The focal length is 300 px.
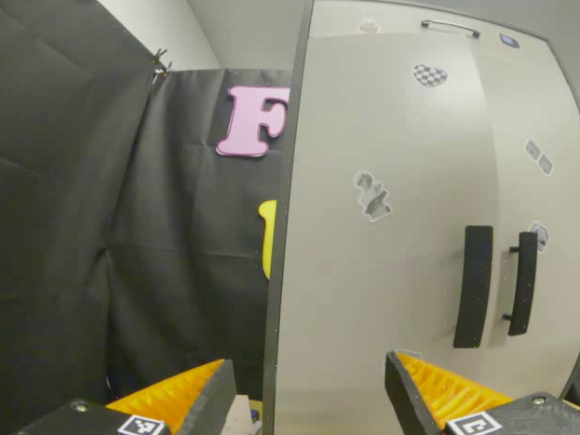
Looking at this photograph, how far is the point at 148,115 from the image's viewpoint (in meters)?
1.31

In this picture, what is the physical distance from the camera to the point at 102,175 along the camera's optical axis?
1.09 metres

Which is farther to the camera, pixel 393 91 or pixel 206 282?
pixel 206 282

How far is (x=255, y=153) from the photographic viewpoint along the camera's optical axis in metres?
1.27

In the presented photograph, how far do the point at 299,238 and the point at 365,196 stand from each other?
0.400 feet

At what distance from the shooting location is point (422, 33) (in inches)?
17.07

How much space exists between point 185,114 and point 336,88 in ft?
3.58

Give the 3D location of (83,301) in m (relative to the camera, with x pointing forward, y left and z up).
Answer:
(0.939, 0.832, -0.385)

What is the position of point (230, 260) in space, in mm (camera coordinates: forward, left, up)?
(1148, 236, -193)

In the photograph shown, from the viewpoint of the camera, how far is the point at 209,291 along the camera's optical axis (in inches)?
43.97

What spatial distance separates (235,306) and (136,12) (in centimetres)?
240.4

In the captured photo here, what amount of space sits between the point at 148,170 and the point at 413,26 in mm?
1207

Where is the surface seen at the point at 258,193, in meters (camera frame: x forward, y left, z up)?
(1.221, 0.132, 0.113)

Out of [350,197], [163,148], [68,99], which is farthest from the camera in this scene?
[163,148]

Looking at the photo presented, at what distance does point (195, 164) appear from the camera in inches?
49.21

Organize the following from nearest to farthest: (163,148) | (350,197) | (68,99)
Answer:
(350,197) → (68,99) → (163,148)

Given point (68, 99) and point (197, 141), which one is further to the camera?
point (197, 141)

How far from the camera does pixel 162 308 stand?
3.580 feet

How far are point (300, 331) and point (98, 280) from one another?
103.2 cm

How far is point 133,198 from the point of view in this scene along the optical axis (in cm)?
119.4

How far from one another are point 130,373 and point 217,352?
451 millimetres

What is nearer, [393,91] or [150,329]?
[393,91]

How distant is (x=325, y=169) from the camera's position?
0.45 m
